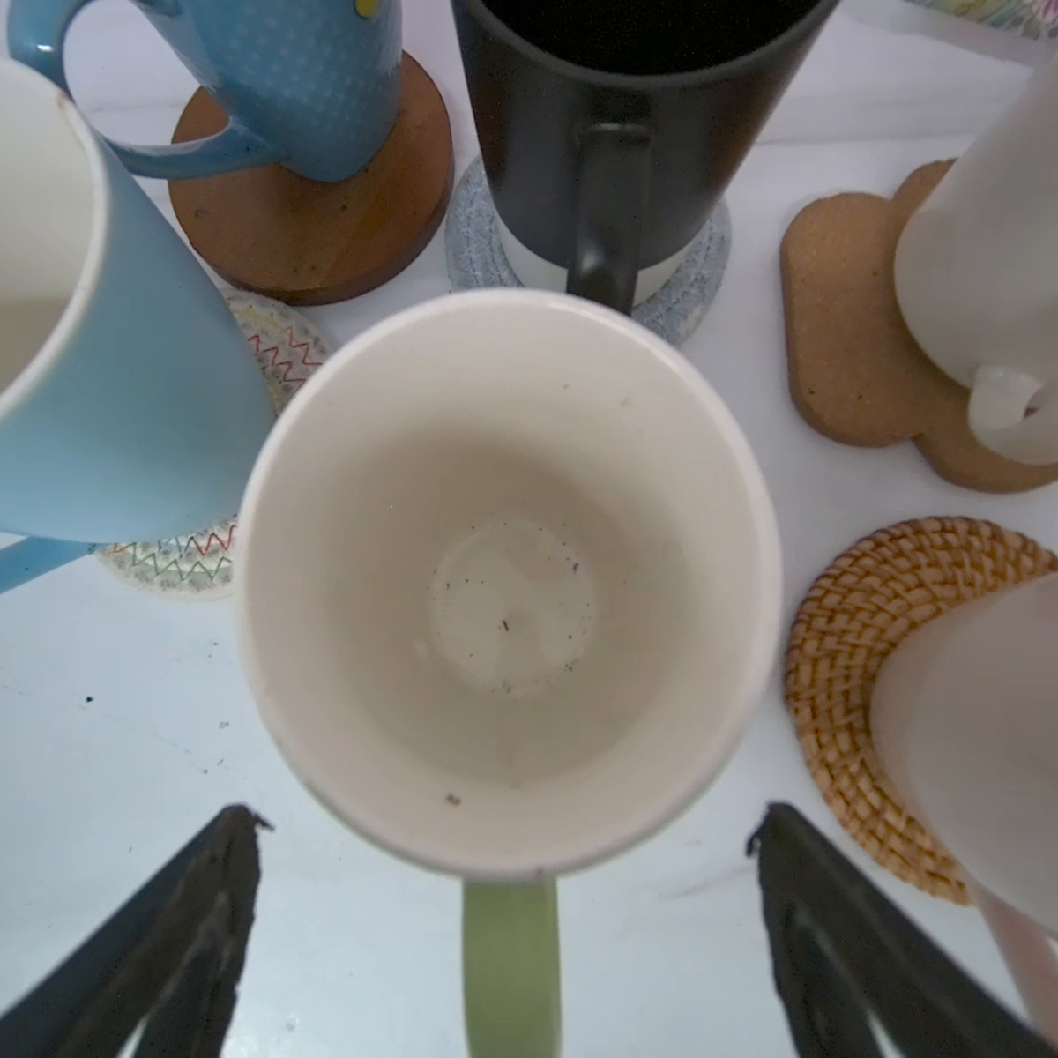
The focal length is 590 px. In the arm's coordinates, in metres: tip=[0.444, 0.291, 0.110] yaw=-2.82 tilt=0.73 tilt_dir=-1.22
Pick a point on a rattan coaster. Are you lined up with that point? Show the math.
Rattan coaster: at (932, 563)
Spot straight below the gripper: (508, 845)
Offset right in the image ≈ 0.133 m
Offset up in the image ≈ 0.059 m
Image right, in the arm's axes = (cos(yaw), sin(yaw)) = (cos(-2.82), sin(-2.82)) = (-0.949, -0.316)
Image up, in the arm's axes = (-sin(yaw), cos(yaw)) = (0.316, -0.949)
Move = offset right × image right + offset up × image up = 0.133 × (-0.949, -0.316) + 0.059 × (0.316, -0.949) = (-0.108, -0.098) m
Goal = tip + move = (0.444, 0.291) + (-0.108, -0.098) = (0.336, 0.193) m
Length of the move = √((-0.108)² + (-0.098)²) = 0.146 m
Lined up (within 0.02 m)? 0.146 ≥ 0.02, so no
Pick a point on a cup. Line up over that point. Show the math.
Cup: at (62, 409)
Spot straight below the gripper: (508, 845)
Offset right in the image ≈ -0.078 m
Offset up in the image ≈ 0.065 m
Image right, in the arm's axes = (cos(yaw), sin(yaw)) = (cos(-2.82), sin(-2.82)) = (-0.949, -0.316)
Image up, in the arm's axes = (-sin(yaw), cos(yaw)) = (0.316, -0.949)
Move = offset right × image right + offset up × image up = -0.078 × (-0.949, -0.316) + 0.065 × (0.316, -0.949) = (0.095, -0.037) m
Goal = tip + move = (0.444, 0.291) + (0.095, -0.037) = (0.539, 0.254) m
Length of the move = √(0.095² + (-0.037)²) = 0.102 m
Already lined up (within 0.02 m)? 0.102 ≥ 0.02, so no
